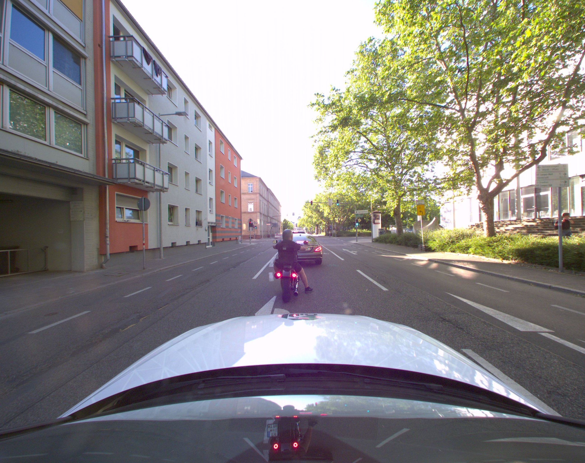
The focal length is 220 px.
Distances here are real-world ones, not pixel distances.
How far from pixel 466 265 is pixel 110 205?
15.6 m

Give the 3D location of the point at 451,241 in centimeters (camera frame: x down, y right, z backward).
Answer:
(63, 915, -1289)

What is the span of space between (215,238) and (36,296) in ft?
54.8

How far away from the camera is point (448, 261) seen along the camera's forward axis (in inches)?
405

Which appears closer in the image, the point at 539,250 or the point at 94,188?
the point at 539,250

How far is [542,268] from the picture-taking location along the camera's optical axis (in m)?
7.68

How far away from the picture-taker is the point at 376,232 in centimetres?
3184

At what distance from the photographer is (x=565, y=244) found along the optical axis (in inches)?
308

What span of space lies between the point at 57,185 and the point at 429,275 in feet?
46.1

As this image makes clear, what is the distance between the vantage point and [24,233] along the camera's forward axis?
9.12m

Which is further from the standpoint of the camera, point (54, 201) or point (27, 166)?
point (54, 201)

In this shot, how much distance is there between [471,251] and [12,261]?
20404 millimetres

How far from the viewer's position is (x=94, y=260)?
9231mm

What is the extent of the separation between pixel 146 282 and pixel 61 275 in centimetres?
378

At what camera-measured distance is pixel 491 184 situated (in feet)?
35.5

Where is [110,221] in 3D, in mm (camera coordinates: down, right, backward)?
(-388, -8401, -9860)

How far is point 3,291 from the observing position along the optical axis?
6.05 metres

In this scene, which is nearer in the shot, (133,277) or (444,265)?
(133,277)

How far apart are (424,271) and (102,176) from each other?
13.9 metres

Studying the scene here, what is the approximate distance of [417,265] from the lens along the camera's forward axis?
9688mm

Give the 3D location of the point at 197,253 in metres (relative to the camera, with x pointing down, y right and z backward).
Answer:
(1.70, -7.46, -16.53)

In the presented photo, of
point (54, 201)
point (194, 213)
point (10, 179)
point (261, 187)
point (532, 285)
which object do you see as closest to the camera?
point (532, 285)

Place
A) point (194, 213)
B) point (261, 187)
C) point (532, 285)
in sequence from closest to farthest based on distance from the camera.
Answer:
point (532, 285), point (194, 213), point (261, 187)
